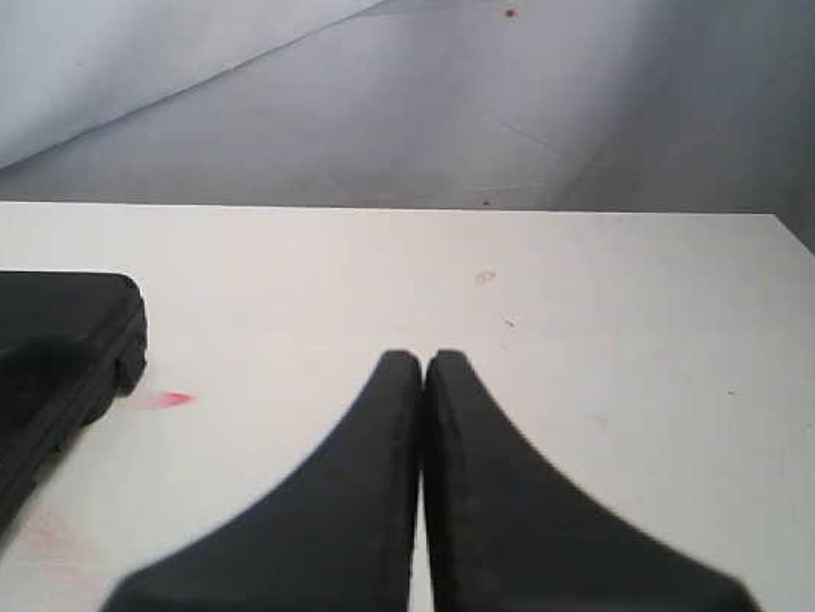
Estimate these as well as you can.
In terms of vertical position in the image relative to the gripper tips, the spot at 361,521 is further down.
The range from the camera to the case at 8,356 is 402 mm.
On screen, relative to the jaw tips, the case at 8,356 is higher.
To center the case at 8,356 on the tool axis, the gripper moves 216 mm to the left and 127 mm down.
